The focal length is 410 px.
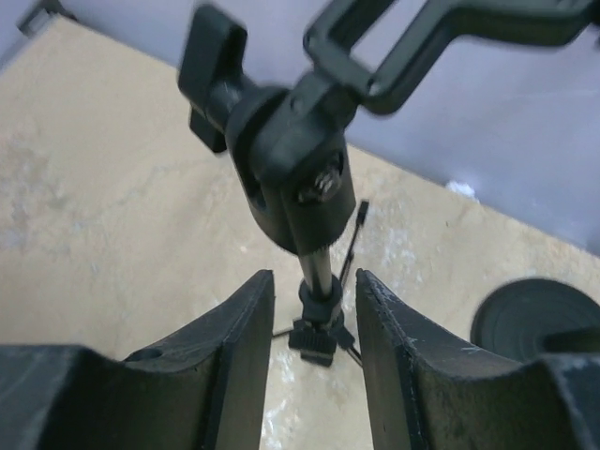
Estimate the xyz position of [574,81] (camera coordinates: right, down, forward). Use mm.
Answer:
(178, -94, 256)

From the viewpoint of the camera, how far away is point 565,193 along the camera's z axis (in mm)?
332

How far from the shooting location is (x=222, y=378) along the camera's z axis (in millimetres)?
81

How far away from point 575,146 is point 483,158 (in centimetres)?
7.3

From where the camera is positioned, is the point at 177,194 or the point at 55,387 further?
the point at 177,194

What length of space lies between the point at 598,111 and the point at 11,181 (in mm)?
501

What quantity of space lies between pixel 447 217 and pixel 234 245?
0.189m

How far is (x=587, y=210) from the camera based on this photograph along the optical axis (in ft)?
1.089

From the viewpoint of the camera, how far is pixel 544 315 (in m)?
0.301

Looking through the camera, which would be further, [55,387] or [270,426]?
[270,426]

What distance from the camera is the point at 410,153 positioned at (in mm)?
381

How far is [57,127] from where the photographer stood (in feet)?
1.387

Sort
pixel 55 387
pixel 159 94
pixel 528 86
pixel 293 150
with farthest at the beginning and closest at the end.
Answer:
pixel 159 94 → pixel 528 86 → pixel 293 150 → pixel 55 387

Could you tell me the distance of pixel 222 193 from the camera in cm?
37.9

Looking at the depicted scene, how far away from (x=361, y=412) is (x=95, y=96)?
40.1cm

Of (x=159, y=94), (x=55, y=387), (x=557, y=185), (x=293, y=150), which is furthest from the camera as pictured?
(x=159, y=94)

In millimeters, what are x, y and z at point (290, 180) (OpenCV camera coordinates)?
(-2, -7, 68)

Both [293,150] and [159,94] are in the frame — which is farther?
[159,94]

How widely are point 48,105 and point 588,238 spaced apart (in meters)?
0.541

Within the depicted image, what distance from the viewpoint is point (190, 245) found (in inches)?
14.29

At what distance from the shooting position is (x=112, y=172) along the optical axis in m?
0.397

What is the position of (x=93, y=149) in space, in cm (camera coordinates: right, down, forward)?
(-20.3, -7.4, 40.8)

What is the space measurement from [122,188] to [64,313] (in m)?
0.120
